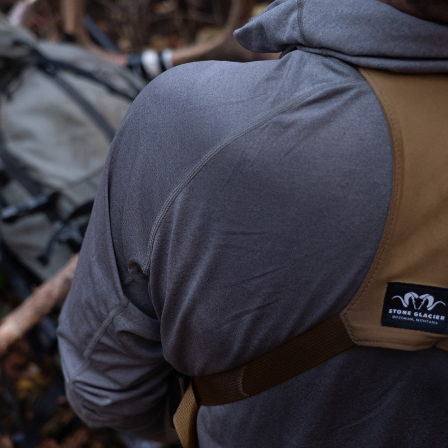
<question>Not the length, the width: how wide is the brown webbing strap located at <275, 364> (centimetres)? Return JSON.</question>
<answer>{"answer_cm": 3.4}</answer>
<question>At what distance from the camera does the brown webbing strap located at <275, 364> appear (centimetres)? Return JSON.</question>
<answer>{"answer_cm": 76.2}</answer>
